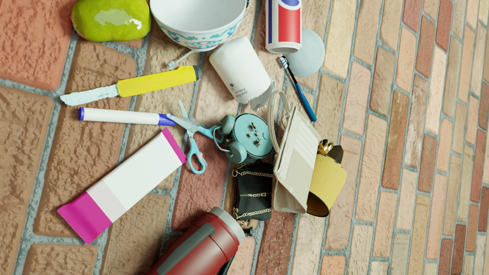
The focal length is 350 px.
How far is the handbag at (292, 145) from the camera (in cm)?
62.1
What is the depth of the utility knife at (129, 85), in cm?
53.7
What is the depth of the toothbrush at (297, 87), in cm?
74.7
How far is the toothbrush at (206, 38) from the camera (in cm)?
60.6
